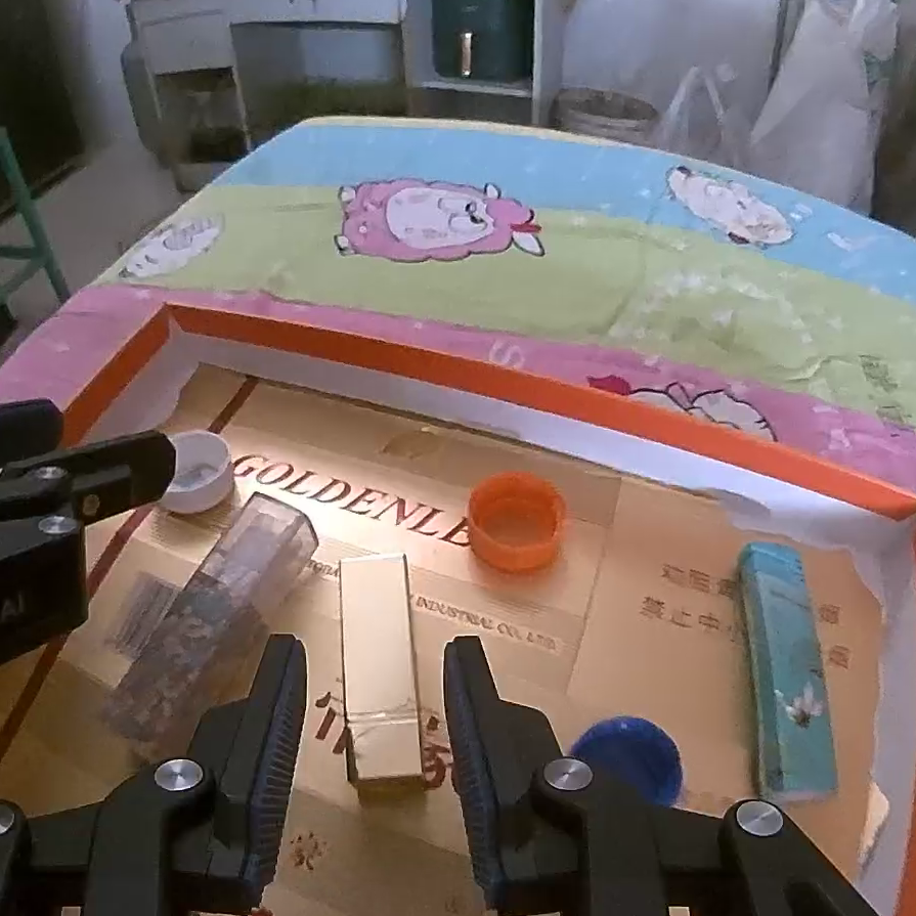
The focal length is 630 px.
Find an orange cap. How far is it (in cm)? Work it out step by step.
Position in the image: (519, 512)
Opposite edges: (469, 521), (563, 521)
Size in pixels = 563 - 469 = 94 px
Physical size: about 2.9 cm
Depth = focal length * physical size / size in pixels = 630 * 2.9 / 94 = 19.4 cm
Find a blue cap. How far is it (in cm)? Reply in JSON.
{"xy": [638, 752], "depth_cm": 13.5}
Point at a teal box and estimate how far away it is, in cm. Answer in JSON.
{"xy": [786, 659], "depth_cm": 14.5}
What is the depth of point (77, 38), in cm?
188.2
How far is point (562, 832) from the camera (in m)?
0.071
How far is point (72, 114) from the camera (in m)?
2.119
